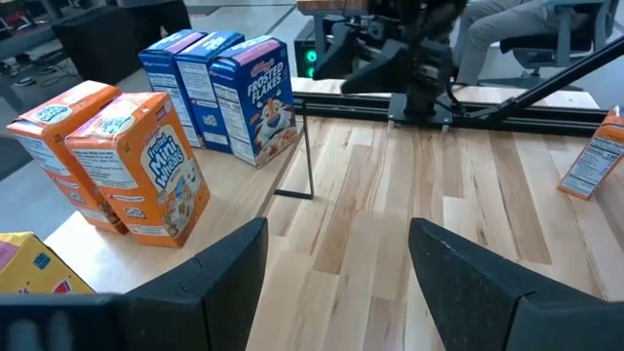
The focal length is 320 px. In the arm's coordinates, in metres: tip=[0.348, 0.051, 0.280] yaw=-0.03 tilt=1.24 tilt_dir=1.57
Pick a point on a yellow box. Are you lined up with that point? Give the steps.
Yellow box: at (35, 273)
Going straight down, the gripper lands: below the picture
Gap right in the picture ≈ -0.152 m
Gap up in the picture ≈ 0.016 m
Picture right, in the arm's axes = (cos(yaw), sin(yaw)) = (cos(-0.03), sin(-0.03)) = (1.000, -0.030)
Picture up, in the arm's axes = (-sin(yaw), cos(yaw)) = (0.030, 1.000)
Move = gap right × picture right + gap up × picture up = -0.152 × (1.000, -0.030) + 0.016 × (0.030, 1.000) = (-0.152, 0.021) m
Target = tip + move = (0.348, 0.051) + (-0.152, 0.021) = (0.196, 0.072) m
Length of the move = √((-0.152)² + 0.021²) = 0.153 m
Lined up (within 0.02 m)? 0.153 ≥ 0.02, so no
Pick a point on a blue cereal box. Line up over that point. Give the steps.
Blue cereal box: at (250, 76)
Going straight down, the gripper lands: below the picture
Gap right in the picture ≈ -0.076 m
Gap up in the picture ≈ 0.226 m
Picture right, in the arm's axes = (cos(yaw), sin(yaw)) = (cos(-0.03), sin(-0.03)) = (1.000, -0.030)
Picture up, in the arm's axes = (-sin(yaw), cos(yaw)) = (0.030, 1.000)
Move = gap right × picture right + gap up × picture up = -0.076 × (1.000, -0.030) + 0.226 × (0.030, 1.000) = (-0.069, 0.228) m
Target = tip + move = (0.348, 0.051) + (-0.069, 0.228) = (0.279, 0.279) m
Length of the move = √((-0.069)² + 0.228²) = 0.238 m
Lined up before the move (within 0.02 m)? 0.238 ≥ 0.02, so no
